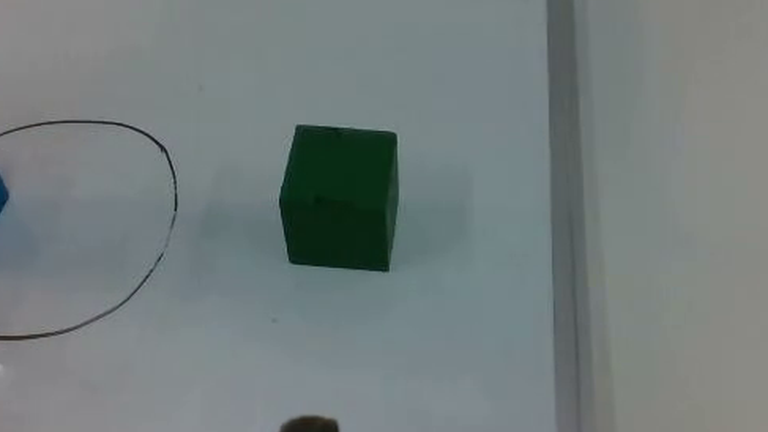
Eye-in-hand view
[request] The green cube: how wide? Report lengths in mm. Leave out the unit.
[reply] 53
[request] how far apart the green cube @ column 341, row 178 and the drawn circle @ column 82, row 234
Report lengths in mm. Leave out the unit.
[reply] 148
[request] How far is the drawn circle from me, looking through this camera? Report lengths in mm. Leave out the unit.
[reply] 495
